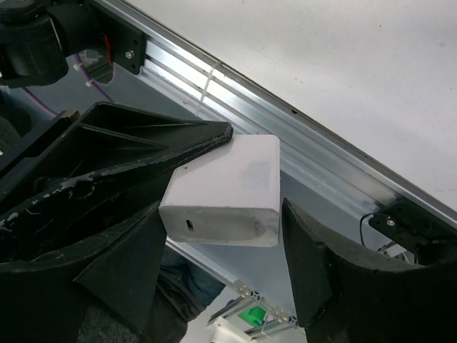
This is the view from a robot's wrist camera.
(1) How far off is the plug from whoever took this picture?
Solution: Looks like 13.3 centimeters.
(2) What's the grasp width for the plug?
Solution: 5.3 centimeters wide.
